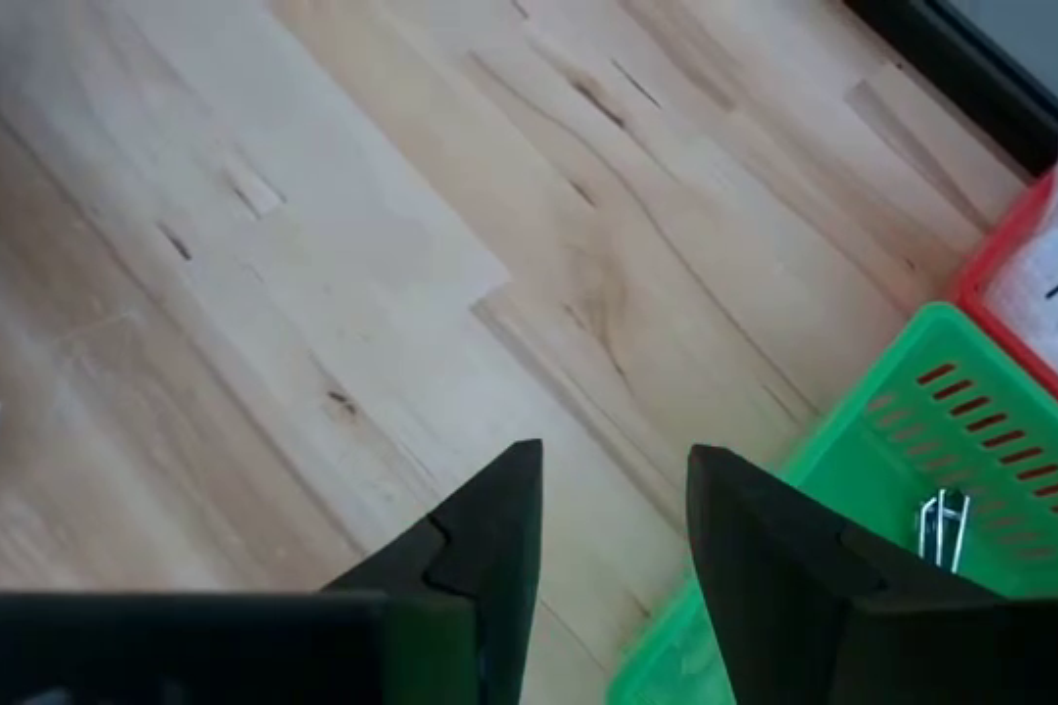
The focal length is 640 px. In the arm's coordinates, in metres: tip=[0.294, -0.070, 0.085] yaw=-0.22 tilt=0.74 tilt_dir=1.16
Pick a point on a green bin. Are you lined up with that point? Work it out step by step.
Green bin: pixel (988, 498)
Where the gripper would land if lowered straight down: (533, 527)
Offset right in the image ~ 0.153 m
Offset up in the image ~ 0.010 m
Image right, in the arm's axes = (cos(yaw), sin(yaw)) = (cos(-0.22), sin(-0.22)) = (0.976, -0.218)
Image up, in the arm's axes = (-sin(yaw), cos(yaw)) = (0.218, 0.976)
Move = offset right * image right + offset up * image up = 0.153 * (0.976, -0.218) + 0.010 * (0.218, 0.976) = (0.152, -0.024) m
Target = tip + move = (0.294, -0.070) + (0.152, -0.024) = (0.446, -0.094) m
Length of the move = sqrt(0.152**2 + (-0.024)**2) = 0.154 m
Lined up (within 0.02 m)? 0.154 >= 0.02, so no
